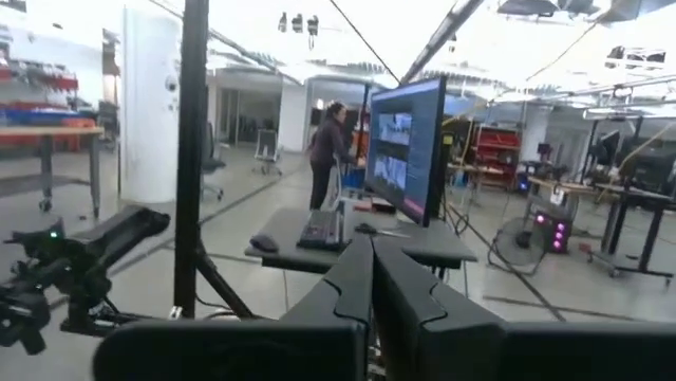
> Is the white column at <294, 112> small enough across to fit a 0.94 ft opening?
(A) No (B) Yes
(A)
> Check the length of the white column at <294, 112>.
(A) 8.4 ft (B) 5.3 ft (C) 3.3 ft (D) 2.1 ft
(C)
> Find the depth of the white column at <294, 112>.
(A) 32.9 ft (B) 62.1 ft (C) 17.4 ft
(C)
